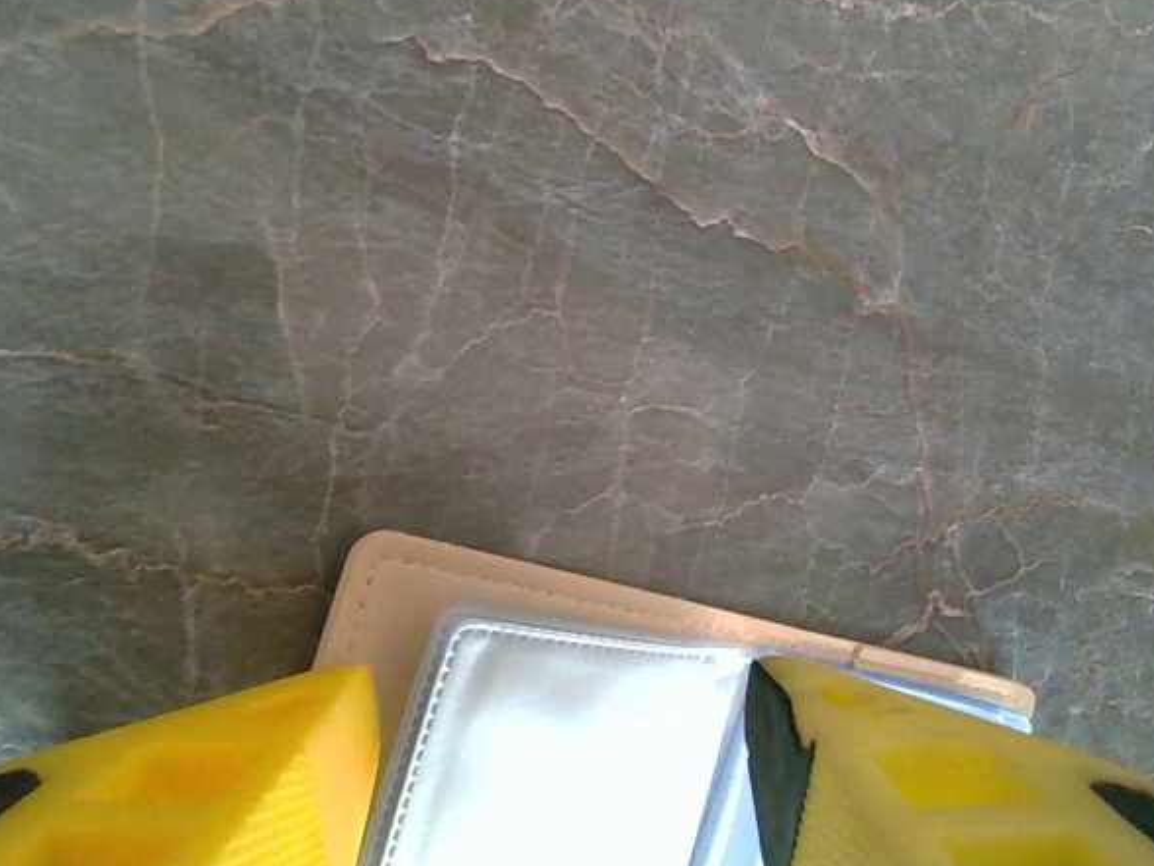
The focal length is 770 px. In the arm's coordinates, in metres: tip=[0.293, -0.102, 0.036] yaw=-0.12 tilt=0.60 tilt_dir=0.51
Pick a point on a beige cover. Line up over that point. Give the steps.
Beige cover: at (576, 599)
Where the gripper would land: (501, 652)
Gap right in the image ≈ 0.016 m
Gap up in the image ≈ 0.003 m
Image right, in the arm's axes = (cos(yaw), sin(yaw)) = (cos(-0.12), sin(-0.12)) = (0.993, -0.120)
Image up, in the arm's axes = (-sin(yaw), cos(yaw)) = (0.120, 0.993)
Move = gap right * image right + gap up * image up = 0.016 * (0.993, -0.120) + 0.003 * (0.120, 0.993) = (0.016, 0.001) m
New position = tip + move = (0.293, -0.102) + (0.016, 0.001) = (0.309, -0.101) m
Distance to move = sqrt(0.016^2 + 0.001^2) = 0.016 m
Already lined up (within 0.02 m)? 0.016 < 0.02, so yes
